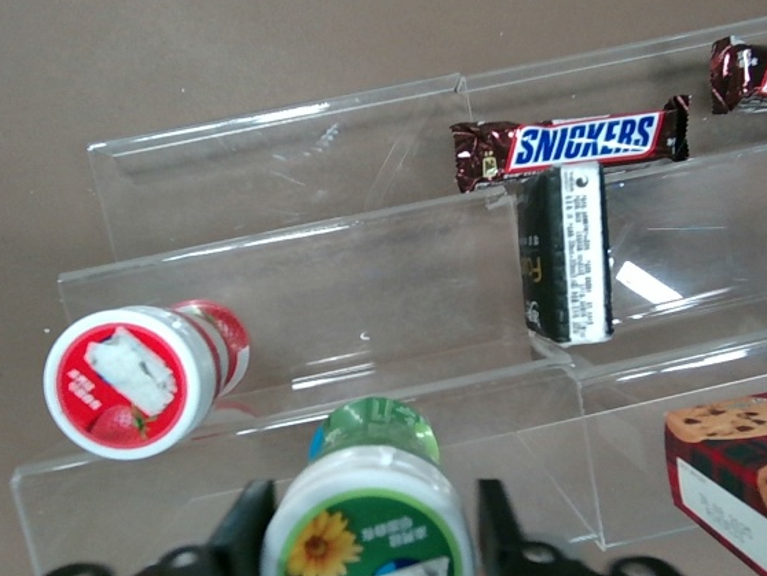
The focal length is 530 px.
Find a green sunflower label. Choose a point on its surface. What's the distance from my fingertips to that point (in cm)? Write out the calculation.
Where the fingertips would meet: at (377, 499), depth ≈ 15.5 cm
Green sunflower label: at (371, 562), depth ≈ 12.9 cm
Forward = object depth - fingertip depth = 12.9 - 15.5 = -2.6 cm
Right of the fingertips ≈ 0.0 cm
Down from the fingertips ≈ 0.7 cm
Straight-line distance = √(forward² + right² + down²) = √((-2.6)² + 0.0² + 0.7²) = 2.7 cm
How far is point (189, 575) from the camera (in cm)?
9.9
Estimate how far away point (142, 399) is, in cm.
18.5
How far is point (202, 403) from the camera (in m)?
0.192
